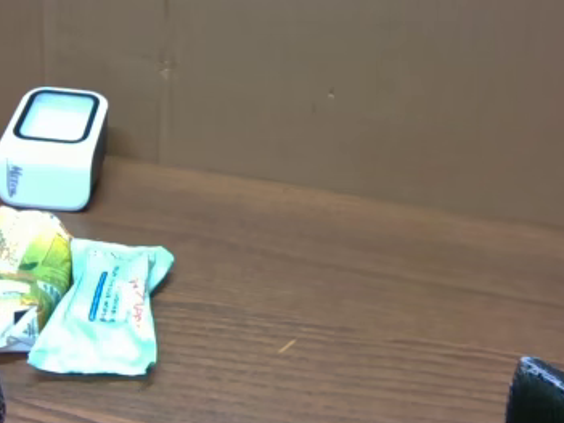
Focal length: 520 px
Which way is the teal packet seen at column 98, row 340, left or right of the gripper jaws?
Left.
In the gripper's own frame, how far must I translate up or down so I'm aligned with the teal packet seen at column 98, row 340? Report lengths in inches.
5.9in down.
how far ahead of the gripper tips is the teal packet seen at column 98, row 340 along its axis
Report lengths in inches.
Approx. 7.4in.
